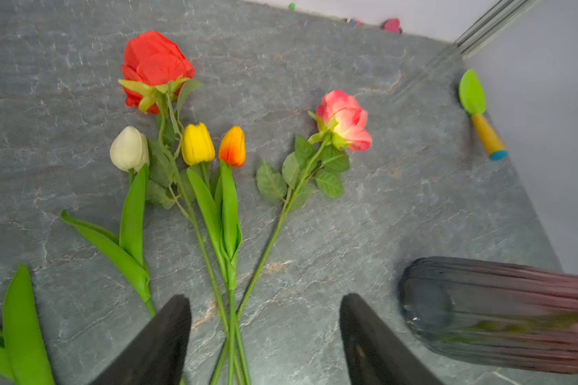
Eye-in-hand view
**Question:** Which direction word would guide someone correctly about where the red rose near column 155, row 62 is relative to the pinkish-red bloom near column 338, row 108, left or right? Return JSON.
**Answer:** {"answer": "left"}

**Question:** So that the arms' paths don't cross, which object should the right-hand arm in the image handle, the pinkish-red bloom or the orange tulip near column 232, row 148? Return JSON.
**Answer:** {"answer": "the pinkish-red bloom"}

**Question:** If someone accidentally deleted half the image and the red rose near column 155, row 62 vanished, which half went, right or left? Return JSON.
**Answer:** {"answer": "left"}

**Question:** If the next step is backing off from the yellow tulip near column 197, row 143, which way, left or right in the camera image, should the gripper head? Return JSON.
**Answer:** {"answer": "right"}

